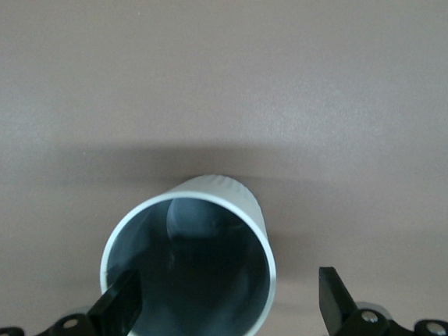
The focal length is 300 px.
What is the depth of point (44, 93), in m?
0.22
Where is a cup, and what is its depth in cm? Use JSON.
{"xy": [195, 241], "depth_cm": 22.0}
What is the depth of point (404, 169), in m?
0.22
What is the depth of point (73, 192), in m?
0.22
